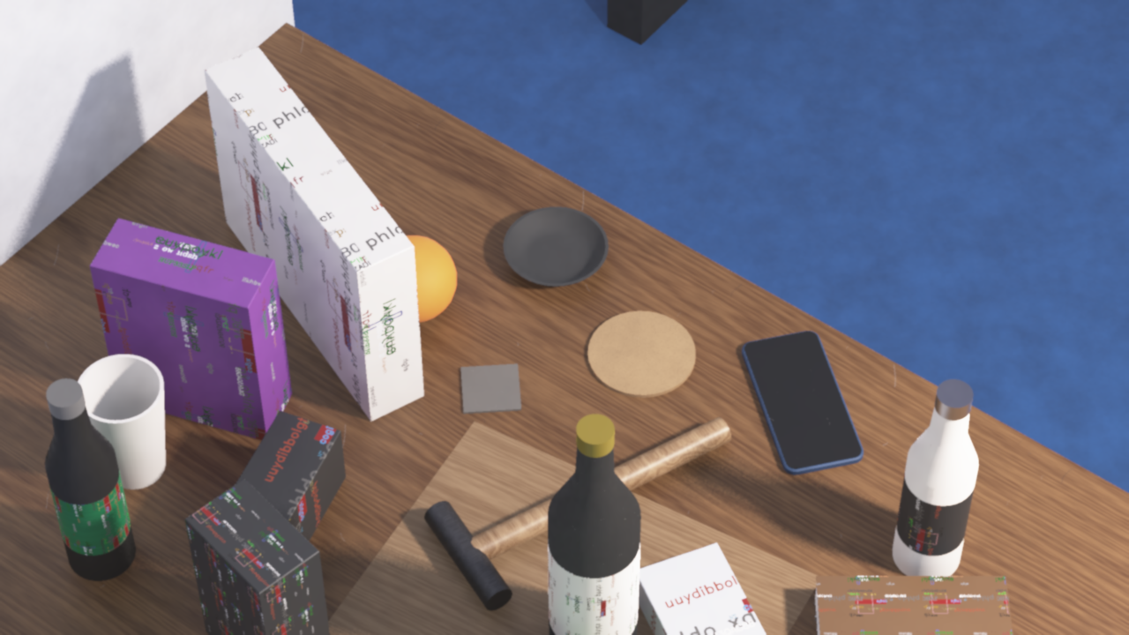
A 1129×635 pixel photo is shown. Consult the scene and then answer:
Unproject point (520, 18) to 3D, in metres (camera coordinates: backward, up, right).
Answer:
(-3.847, 0.426, -0.062)

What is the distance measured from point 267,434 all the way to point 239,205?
11.14 inches

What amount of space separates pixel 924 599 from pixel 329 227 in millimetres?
608

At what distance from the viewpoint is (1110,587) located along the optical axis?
7.781 ft

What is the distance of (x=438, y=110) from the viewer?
2742 mm

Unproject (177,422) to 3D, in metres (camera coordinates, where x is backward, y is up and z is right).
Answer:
(-2.489, -0.097, -0.356)

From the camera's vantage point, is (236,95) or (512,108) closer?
(236,95)

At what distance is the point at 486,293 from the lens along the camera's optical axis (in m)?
2.588

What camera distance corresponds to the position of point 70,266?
2610 mm

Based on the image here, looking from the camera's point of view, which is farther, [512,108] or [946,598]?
[512,108]

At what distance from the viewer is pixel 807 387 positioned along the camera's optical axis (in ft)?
8.214

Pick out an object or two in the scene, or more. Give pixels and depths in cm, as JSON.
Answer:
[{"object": "phone", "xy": [802, 403], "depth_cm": 249.2}, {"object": "cup", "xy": [129, 414], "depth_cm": 244.5}]

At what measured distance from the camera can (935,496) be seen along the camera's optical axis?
227.8cm

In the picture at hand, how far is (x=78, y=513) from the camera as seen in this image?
2.299 meters

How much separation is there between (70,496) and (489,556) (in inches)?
14.53

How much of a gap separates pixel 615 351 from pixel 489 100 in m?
1.262

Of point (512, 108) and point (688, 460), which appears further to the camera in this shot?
point (512, 108)

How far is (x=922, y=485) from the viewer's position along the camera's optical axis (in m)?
2.277
